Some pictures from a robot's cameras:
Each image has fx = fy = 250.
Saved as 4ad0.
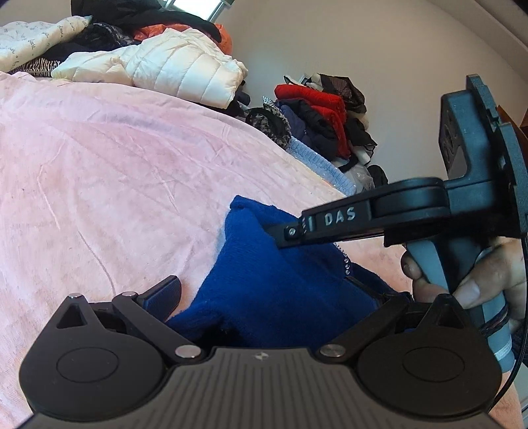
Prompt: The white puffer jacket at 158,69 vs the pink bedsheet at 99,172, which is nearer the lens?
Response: The pink bedsheet

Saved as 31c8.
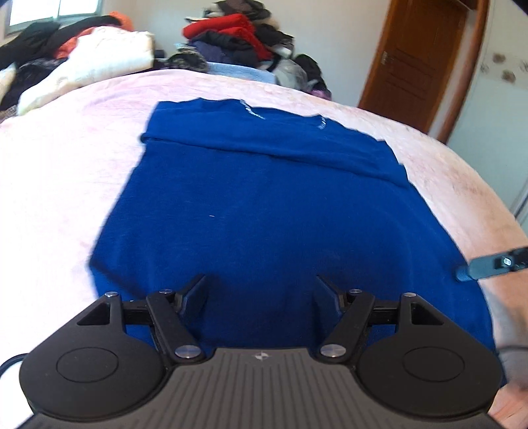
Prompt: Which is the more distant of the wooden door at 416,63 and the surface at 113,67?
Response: The wooden door at 416,63

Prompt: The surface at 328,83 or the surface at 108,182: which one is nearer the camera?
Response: The surface at 108,182

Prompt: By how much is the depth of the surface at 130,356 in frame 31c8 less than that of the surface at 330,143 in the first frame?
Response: 1445 millimetres

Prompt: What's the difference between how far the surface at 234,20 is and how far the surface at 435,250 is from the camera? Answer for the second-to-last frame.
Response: About 1778 millimetres

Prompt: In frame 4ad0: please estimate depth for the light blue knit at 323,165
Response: About 825 millimetres

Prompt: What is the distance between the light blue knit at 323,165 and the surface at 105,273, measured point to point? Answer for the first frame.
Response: About 800 millimetres

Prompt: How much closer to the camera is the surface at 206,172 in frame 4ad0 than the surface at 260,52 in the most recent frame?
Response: 1258 millimetres

